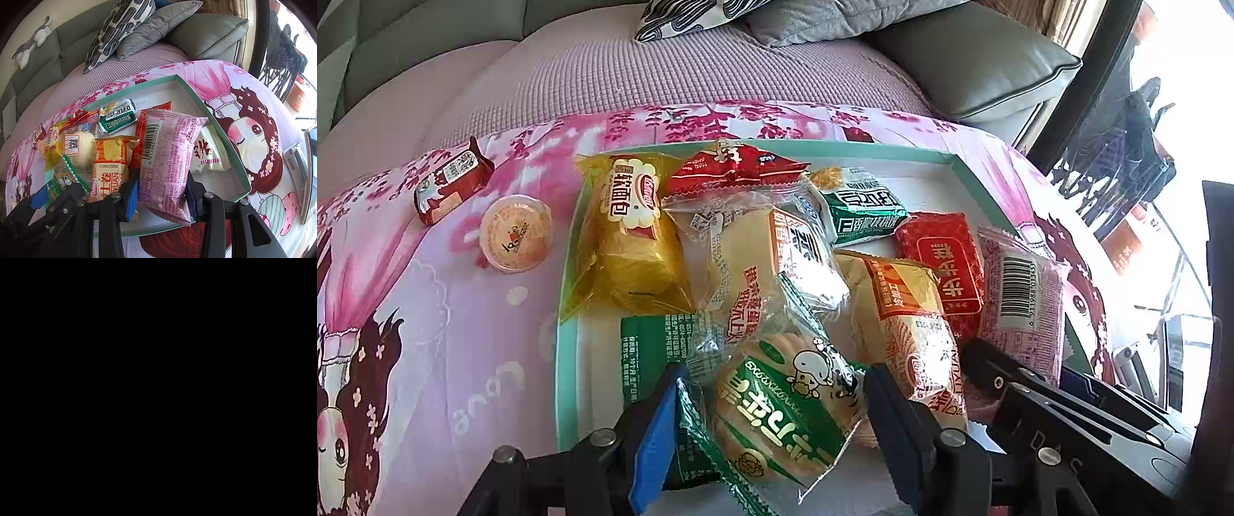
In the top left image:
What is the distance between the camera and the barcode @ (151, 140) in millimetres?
102 millimeters.
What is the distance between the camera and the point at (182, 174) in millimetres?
91 millimeters.
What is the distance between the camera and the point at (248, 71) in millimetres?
611 millimeters.
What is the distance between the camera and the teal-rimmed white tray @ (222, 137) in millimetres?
137 millimeters.
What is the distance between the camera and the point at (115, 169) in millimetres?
118 millimeters.
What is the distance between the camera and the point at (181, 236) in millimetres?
105 millimeters.
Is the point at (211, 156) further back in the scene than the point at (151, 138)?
Yes.
